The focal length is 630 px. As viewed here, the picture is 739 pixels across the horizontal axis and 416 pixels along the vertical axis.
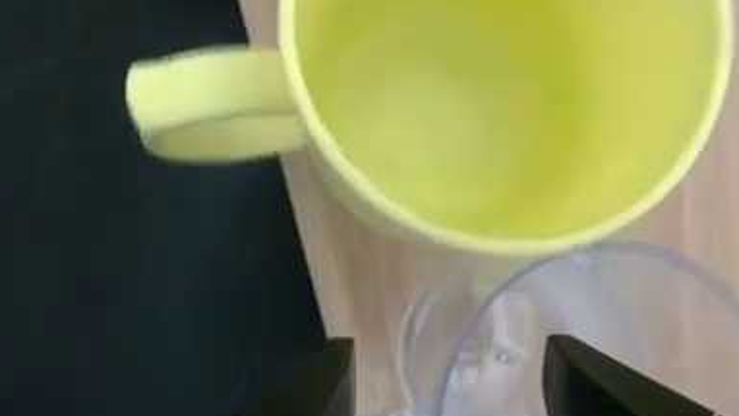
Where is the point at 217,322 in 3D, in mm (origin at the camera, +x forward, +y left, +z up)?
(237, 58, -44)

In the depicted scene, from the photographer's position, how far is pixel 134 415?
0.763ft

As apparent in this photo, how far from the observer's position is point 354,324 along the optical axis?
0.203m

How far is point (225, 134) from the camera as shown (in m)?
0.165

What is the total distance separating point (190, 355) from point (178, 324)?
13mm

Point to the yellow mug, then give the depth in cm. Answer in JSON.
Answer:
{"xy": [511, 47], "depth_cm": 19.1}

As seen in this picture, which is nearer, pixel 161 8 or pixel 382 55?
pixel 382 55

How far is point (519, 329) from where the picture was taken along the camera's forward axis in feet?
0.681

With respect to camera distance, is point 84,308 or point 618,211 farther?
point 84,308

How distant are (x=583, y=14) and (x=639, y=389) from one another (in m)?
0.106

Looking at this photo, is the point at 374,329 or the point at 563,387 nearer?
the point at 563,387

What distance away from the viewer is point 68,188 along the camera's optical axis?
0.235 metres

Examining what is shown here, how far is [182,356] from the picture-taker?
23.5cm

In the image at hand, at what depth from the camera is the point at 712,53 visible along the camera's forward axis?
0.116 meters

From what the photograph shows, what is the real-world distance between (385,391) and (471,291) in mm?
44

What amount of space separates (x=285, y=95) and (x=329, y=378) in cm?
6.2

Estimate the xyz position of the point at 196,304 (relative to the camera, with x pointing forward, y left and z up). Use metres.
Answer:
(0.237, 0.066, -0.037)

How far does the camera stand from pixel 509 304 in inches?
8.17
